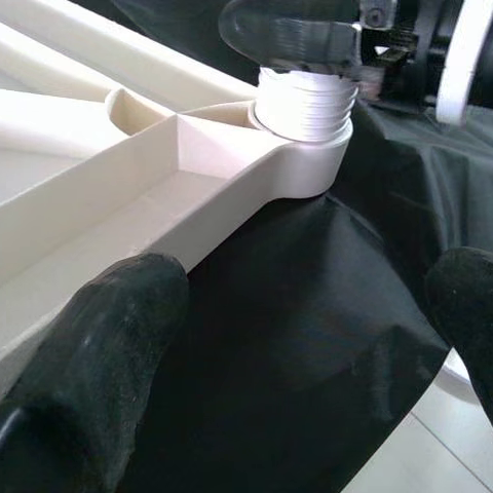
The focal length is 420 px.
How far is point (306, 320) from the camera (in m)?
0.161
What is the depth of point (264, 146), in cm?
17.6
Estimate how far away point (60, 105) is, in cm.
17.6
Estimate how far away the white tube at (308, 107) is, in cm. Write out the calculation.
Real size ≈ 4.0 cm
Edges: (257, 101), (349, 112)
Apparent size = √((349 − 257)² + (112 − 101)²) = 93 px
Distance from the camera = focal length × real size ÷ apparent size = 420 × 4.0 ÷ 93 = 18.1 cm
